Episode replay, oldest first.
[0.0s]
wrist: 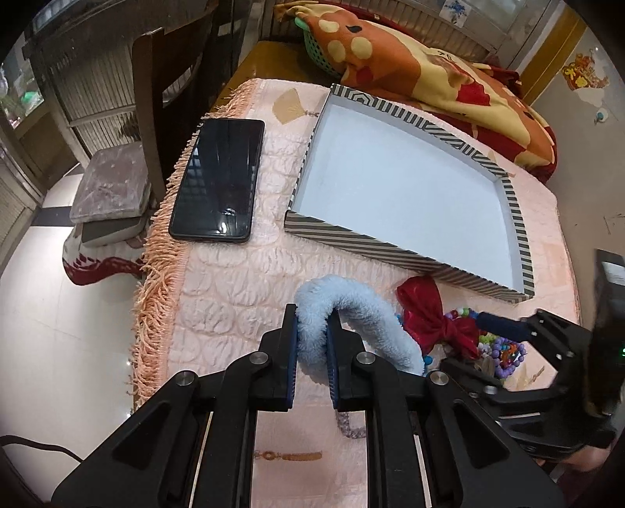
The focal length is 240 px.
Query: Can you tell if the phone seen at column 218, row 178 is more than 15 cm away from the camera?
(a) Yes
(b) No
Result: (a)
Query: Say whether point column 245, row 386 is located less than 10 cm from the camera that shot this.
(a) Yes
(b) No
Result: (a)
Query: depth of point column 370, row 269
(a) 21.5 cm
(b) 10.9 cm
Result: (a)
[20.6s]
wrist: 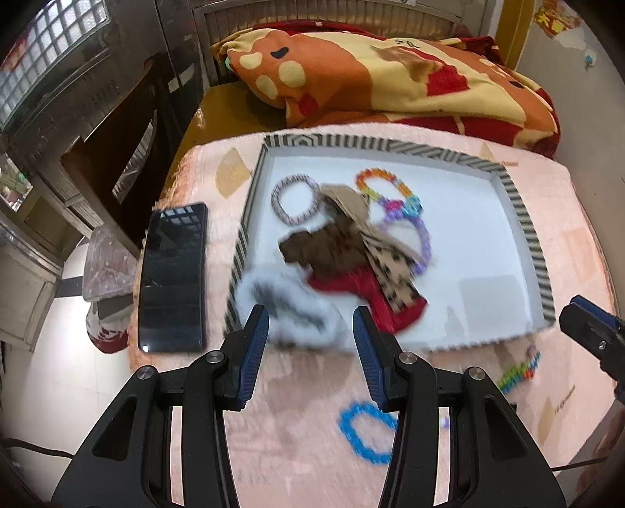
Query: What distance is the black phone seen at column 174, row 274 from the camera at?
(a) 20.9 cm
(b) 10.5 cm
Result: (a)
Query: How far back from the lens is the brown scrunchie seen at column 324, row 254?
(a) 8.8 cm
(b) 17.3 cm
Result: (b)
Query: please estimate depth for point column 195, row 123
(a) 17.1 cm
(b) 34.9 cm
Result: (b)
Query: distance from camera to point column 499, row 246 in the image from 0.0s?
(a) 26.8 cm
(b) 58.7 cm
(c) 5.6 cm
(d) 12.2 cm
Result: (a)
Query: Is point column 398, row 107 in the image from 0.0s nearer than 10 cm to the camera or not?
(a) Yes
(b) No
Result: (b)
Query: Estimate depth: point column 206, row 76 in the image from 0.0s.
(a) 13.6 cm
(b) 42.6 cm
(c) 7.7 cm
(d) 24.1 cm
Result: (b)
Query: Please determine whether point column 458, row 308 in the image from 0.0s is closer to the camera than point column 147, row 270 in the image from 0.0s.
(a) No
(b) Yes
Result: (a)
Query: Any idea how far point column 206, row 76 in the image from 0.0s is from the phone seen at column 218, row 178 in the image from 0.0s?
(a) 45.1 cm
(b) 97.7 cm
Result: (a)
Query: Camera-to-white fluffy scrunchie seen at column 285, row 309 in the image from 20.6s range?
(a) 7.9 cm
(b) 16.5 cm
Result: (b)
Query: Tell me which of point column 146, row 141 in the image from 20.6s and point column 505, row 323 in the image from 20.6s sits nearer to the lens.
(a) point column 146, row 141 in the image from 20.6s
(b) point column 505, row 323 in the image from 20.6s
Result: (b)
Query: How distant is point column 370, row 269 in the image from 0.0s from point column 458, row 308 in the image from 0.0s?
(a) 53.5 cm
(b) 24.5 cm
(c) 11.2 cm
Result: (c)
